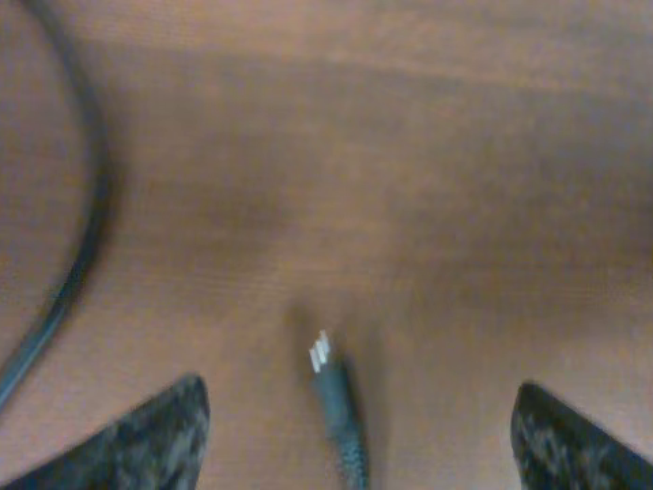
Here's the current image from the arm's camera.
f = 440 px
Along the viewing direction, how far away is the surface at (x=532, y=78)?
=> ~21.6 cm
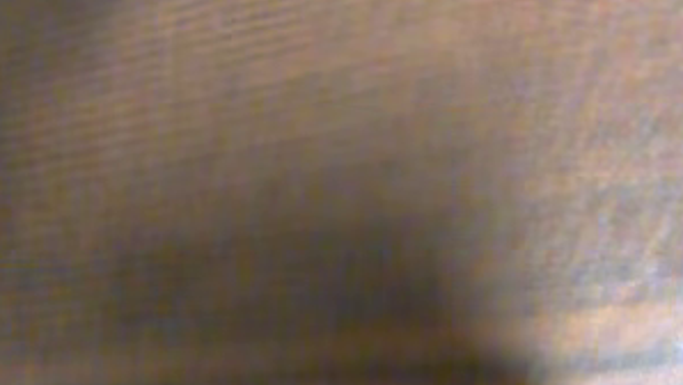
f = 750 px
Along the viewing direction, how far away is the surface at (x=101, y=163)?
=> ~11.3 cm
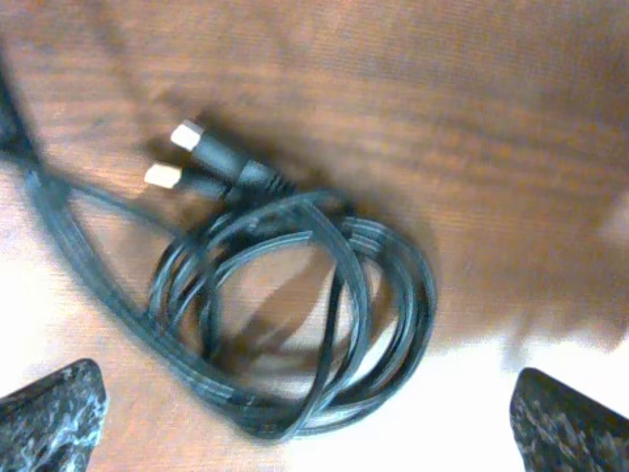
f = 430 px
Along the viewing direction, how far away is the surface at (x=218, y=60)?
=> ~16.9 cm
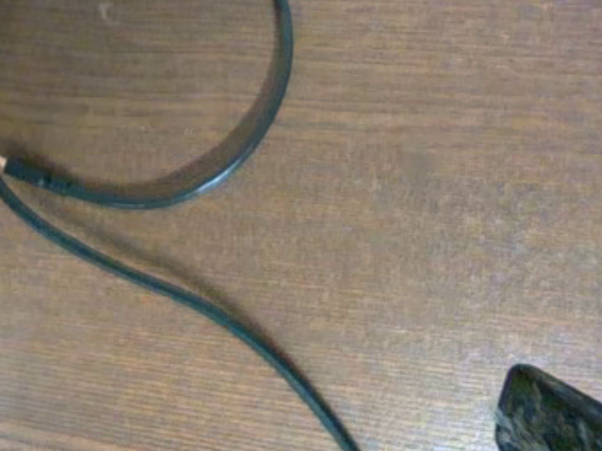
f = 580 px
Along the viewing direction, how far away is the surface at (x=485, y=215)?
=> ~24.2 cm
